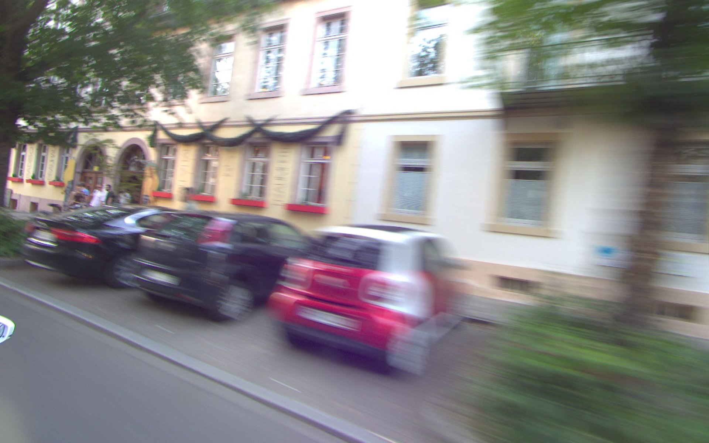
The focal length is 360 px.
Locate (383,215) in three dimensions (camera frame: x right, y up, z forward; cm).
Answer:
(76, 43, 1002)

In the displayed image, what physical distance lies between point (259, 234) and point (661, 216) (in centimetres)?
491

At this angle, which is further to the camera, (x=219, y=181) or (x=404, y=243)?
(x=219, y=181)

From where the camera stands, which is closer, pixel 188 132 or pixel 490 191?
pixel 490 191

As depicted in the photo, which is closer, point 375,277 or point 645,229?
point 645,229

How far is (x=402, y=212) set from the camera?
10.0 meters

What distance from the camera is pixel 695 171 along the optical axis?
2577 millimetres

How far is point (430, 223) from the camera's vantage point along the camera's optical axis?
370 inches

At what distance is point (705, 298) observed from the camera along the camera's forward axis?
688 cm

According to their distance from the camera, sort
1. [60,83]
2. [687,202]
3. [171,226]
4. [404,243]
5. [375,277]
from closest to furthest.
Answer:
[687,202]
[375,277]
[404,243]
[171,226]
[60,83]

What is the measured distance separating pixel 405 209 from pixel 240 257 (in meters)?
5.84

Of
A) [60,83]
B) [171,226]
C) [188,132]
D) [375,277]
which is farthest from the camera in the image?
[188,132]

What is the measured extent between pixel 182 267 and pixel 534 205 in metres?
7.56

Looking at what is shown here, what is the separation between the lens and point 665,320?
263 cm

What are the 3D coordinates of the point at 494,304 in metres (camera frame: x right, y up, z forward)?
(3.02, -1.54, 7.95)

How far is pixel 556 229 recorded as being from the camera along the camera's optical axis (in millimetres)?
8115

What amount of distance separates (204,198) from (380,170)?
265 inches

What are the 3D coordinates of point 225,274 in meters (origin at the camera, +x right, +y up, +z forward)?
(-1.75, -0.55, 4.91)

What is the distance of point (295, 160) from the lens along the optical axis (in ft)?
38.1

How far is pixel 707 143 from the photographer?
101 inches

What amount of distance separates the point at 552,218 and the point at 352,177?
5.27 metres

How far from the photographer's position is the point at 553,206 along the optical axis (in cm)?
816

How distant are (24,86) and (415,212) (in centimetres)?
975
